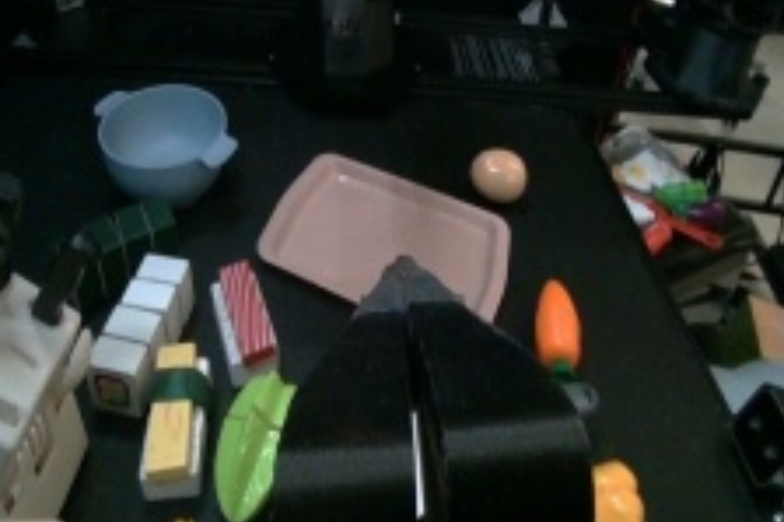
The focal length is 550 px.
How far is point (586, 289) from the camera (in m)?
0.49
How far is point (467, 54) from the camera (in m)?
0.76
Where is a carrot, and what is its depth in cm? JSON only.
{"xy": [554, 324], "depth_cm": 42.3}
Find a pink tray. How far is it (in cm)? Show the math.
Pixel: (379, 229)
Edges: (279, 205), (503, 286)
Apparent size = √((503 − 279)² + (286 − 205)²) = 238 px
Real size ≈ 20.8 cm
Distance = focal length × real size / apparent size = 550 × 20.8 / 238 = 48.1 cm
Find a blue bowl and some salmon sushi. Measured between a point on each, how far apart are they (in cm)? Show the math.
Blue bowl: pixel (159, 134), depth ≈ 53.8 cm
Salmon sushi: pixel (243, 317), depth ≈ 40.2 cm
Gap across the image ≈ 16.5 cm
Depth gap = 53.8 − 40.2 = 13.6 cm
Distance = √(gap across the image² + depth gap²) = √(16.5² + 13.6²) = 21.4 cm
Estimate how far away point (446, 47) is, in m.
0.77
